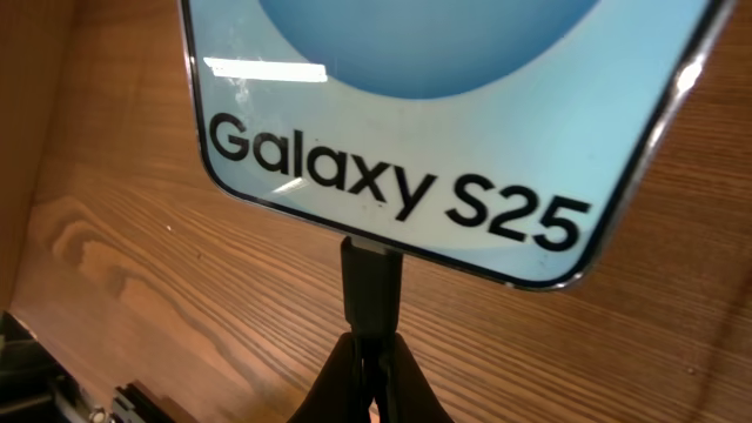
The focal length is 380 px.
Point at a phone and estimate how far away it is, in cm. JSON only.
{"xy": [442, 125], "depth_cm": 5.4}
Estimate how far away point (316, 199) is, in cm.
6.7
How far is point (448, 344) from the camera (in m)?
0.282
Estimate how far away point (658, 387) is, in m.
0.220
